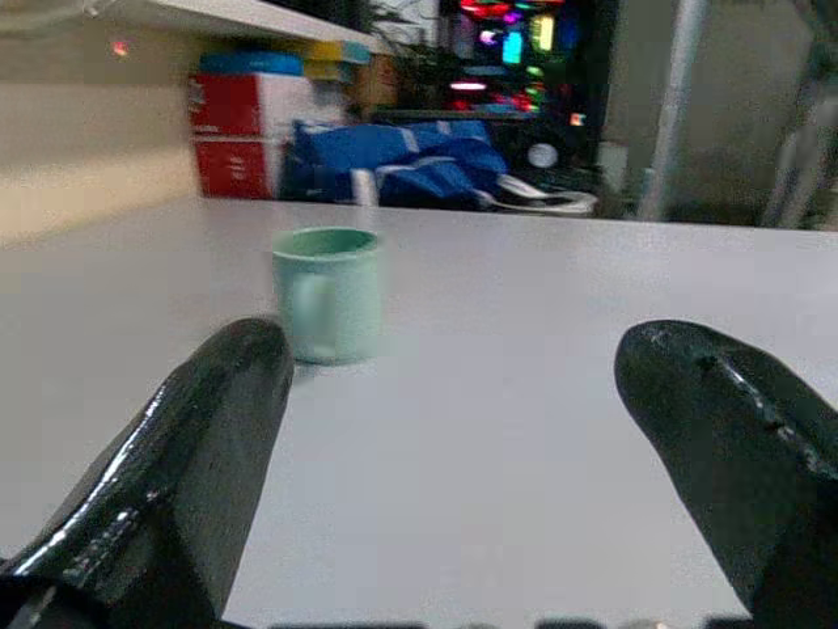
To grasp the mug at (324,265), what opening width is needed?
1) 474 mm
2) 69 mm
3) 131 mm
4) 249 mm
2) 69 mm
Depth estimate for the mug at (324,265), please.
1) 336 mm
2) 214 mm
1) 336 mm
